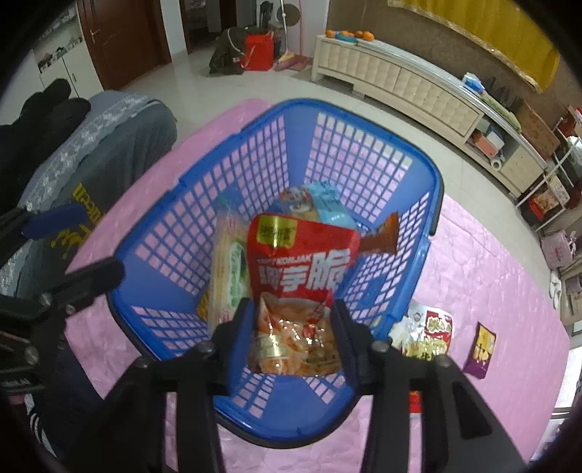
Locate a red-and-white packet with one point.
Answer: (432, 334)
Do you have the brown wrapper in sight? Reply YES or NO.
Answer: YES
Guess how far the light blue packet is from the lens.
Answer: around 0.234 m
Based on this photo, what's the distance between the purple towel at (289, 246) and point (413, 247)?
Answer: not visible
